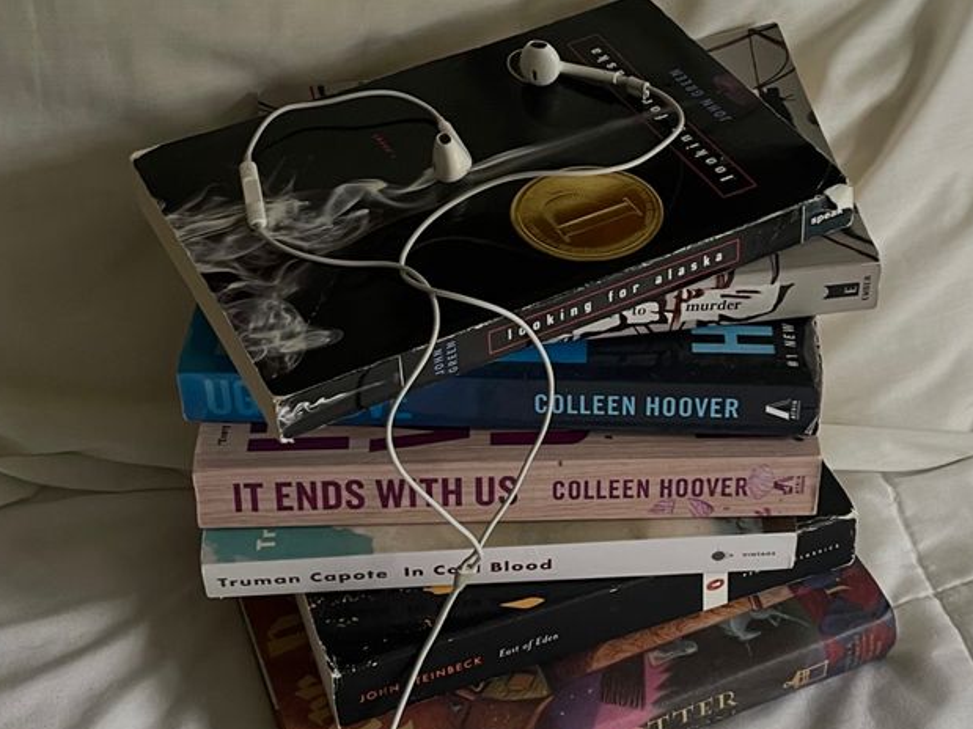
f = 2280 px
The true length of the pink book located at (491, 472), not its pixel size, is 20.2 cm.
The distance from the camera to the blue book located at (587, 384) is 73.2 cm.
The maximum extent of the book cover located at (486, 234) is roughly 20.4 cm.
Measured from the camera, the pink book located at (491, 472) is 73.8 cm away.
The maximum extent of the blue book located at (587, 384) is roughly 20.6 cm.
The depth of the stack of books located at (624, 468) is 74.5 cm.
